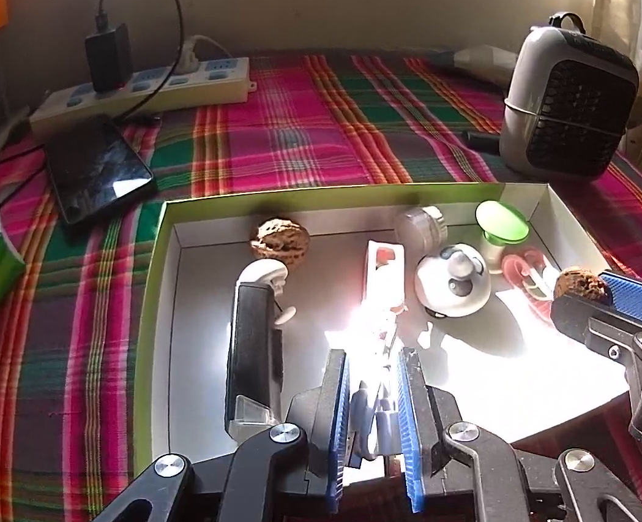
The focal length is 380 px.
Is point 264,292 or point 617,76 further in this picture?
point 617,76

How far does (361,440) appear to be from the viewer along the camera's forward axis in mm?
94

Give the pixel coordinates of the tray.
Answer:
(161,275)

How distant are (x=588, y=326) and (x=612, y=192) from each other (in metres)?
0.267

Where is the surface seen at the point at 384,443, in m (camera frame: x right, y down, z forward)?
(0.016, 0.049, 0.092)

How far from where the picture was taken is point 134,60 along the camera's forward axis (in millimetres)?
412

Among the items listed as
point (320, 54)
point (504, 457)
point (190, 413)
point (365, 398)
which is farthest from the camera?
point (320, 54)

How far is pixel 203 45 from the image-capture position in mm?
375

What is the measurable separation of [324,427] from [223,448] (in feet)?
0.274

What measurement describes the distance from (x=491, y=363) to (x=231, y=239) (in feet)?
0.514

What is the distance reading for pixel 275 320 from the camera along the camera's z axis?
0.164m

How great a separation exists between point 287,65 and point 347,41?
112mm

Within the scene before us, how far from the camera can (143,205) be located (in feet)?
0.790

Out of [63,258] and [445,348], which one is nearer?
[445,348]

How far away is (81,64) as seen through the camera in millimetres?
386

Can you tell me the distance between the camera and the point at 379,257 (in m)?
0.187

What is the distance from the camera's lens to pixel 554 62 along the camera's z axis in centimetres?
20.5

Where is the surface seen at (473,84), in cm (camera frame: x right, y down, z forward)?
(19.4, -23.5, 42.8)
